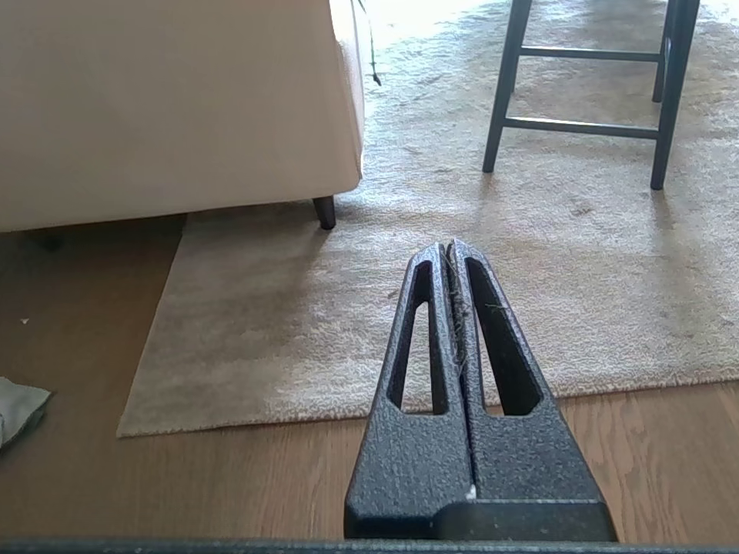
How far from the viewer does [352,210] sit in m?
1.111

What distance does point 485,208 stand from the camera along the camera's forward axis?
1.056 meters

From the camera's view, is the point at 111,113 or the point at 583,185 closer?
the point at 111,113

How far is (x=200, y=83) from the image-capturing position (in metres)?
0.777

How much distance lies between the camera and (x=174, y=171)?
0.901m

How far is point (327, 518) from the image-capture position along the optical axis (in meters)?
0.707

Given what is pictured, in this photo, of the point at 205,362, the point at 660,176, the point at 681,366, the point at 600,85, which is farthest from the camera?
the point at 600,85

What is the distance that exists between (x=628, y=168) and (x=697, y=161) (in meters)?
0.154

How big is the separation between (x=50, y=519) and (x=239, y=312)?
16.54 inches

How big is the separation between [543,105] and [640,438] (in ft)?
2.959

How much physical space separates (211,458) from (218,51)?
2.021ft

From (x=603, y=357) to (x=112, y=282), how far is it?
97.7 cm

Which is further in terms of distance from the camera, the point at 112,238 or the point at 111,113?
the point at 112,238

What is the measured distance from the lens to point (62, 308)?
3.455 feet

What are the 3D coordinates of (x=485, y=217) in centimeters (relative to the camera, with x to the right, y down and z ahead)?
(24.7, -12.6, 103.8)

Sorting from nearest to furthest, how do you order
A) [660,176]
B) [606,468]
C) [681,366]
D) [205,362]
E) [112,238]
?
[606,468], [681,366], [205,362], [660,176], [112,238]

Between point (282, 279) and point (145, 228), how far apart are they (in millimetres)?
396

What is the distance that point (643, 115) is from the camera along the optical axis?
1194 millimetres

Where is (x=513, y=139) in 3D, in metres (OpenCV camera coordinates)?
(0.355, -0.338, 1.198)

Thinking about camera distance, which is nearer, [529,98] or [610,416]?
[610,416]

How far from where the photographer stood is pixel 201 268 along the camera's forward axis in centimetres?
106.0

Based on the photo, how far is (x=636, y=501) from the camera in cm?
64.8

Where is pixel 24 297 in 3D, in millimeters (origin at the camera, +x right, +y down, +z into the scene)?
(-721, 43, 1092)
